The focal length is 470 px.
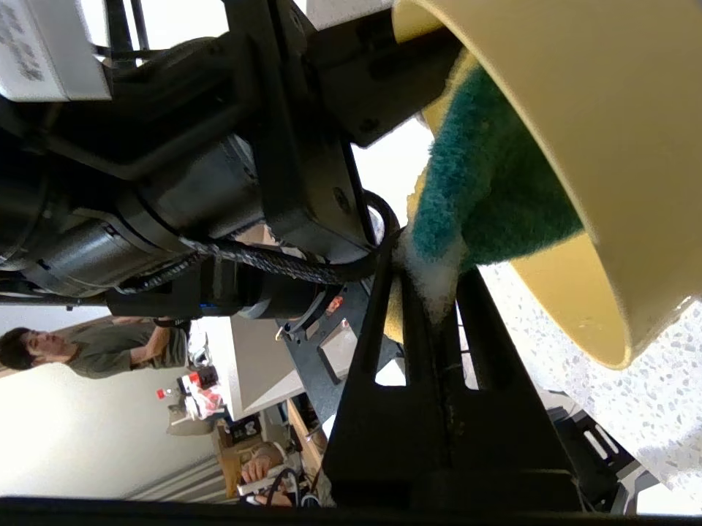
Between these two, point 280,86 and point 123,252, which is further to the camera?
point 123,252

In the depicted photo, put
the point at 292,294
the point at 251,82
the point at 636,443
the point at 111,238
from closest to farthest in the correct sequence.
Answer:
the point at 251,82 → the point at 111,238 → the point at 636,443 → the point at 292,294

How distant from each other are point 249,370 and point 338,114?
157.0 centimetres

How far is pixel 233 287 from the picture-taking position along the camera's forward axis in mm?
468

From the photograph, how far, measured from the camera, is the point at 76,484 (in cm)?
379.4

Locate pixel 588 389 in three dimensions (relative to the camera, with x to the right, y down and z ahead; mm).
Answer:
(128, 68, 244)

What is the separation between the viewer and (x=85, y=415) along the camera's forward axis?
3602mm

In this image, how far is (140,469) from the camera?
13.337 ft

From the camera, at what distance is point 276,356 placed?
5.559 feet

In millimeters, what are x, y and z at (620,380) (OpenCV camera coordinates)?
(134, 58, 224)

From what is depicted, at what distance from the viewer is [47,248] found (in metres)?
0.186

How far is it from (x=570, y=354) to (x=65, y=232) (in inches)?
9.68

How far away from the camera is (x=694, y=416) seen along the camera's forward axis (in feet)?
0.636

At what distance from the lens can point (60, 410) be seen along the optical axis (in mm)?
3490

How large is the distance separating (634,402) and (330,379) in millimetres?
371

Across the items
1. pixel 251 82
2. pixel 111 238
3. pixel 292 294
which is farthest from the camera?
pixel 292 294

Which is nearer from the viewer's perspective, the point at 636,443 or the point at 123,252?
the point at 123,252

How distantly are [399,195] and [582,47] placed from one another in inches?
11.17

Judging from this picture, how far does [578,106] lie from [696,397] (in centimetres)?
17.3

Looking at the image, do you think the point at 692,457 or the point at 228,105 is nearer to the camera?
the point at 228,105

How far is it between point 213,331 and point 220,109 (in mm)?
1568

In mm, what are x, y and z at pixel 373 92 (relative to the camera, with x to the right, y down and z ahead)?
(8, -59, 162)

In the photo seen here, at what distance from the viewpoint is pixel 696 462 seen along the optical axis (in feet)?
0.652
